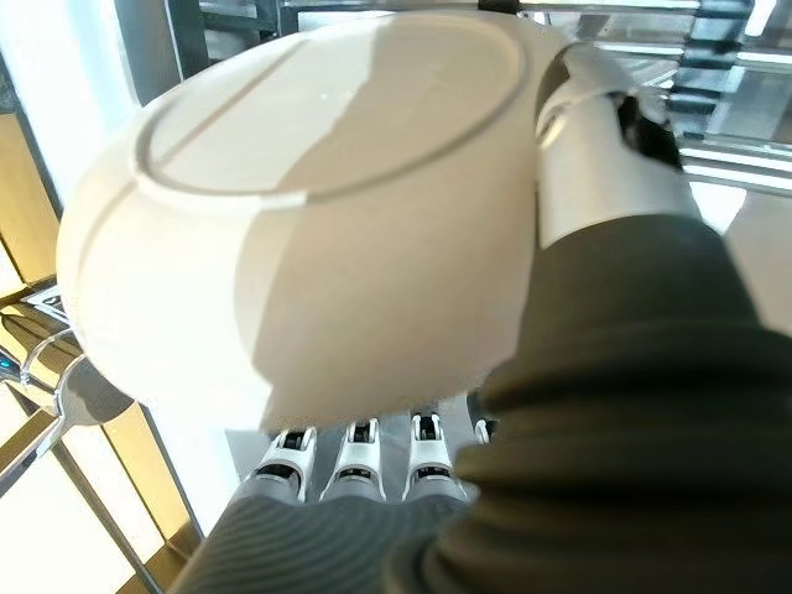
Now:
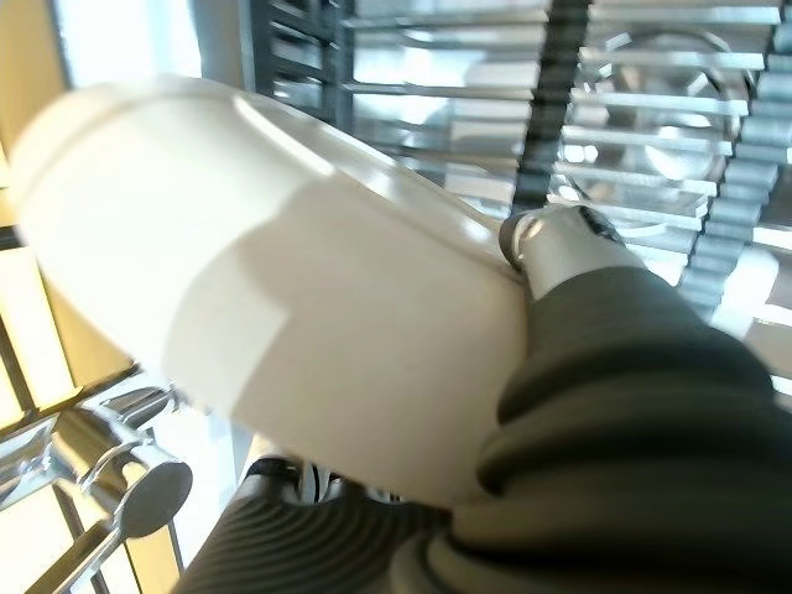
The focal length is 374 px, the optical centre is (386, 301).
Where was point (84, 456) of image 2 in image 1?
[24, 342]
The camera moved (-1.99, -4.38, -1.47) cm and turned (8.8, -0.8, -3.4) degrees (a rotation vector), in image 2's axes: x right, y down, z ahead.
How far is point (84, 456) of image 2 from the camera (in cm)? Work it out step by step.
Same point in image 1: (24, 342)
Lens distortion: small
Corrected for the turn = (24, 342) rotated by (-8.8, 0.8, 3.4) degrees = (22, 379)
Disparity in y = 379 - 456 = -77 px
Pixels from centre = 379 - 301 = 78 px
Depth = (focal length * move down - pixels from centre * move ahead) / disparity = (374 * (-4.38) - 78 * (-1.47)) / (-77) = (-1638.12 - (-114.66)) / (-77) = -1523.46 / (-77) = 19.8 cm
